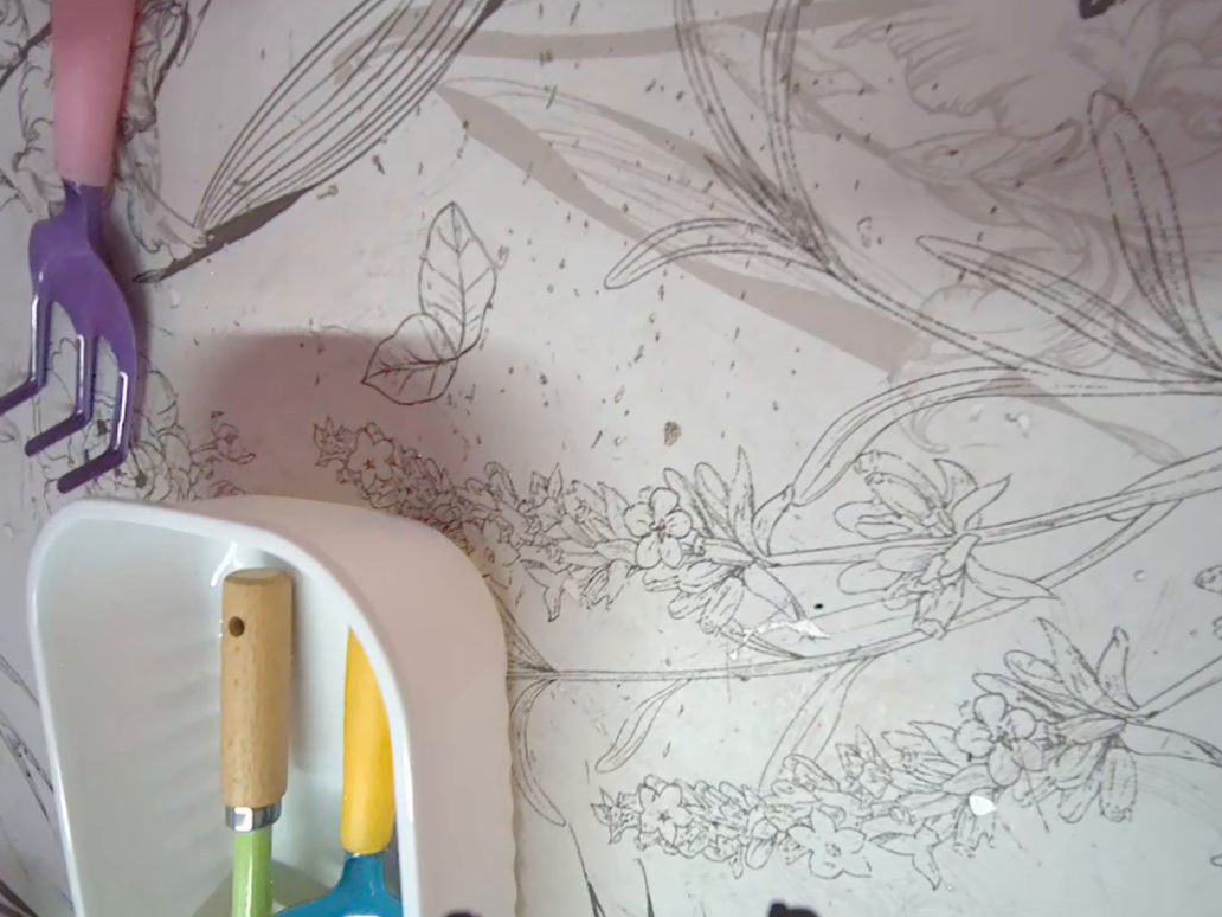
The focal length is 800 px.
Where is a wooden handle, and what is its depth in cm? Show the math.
Position in the image: (255, 595)
Opposite edges: (256, 569), (256, 808)
Size in pixels = 808 − 569 = 239 px
Actual size ≈ 8.2 cm
Distance = focal length × actual size ÷ size in pixels = 800 × 8.2 ÷ 239 = 27.4 cm
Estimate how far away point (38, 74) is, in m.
0.32
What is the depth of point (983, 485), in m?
0.19
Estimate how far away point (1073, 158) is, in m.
0.17
